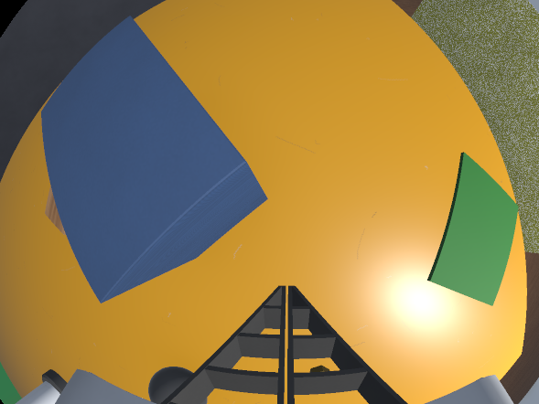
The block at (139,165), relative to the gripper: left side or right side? left
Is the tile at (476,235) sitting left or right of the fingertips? right
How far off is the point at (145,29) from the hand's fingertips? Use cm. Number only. 25.1
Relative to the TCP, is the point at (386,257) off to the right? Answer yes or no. Yes
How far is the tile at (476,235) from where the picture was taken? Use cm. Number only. 12.1
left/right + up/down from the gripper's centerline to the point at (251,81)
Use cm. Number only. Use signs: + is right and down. [-2.3, -10.7]
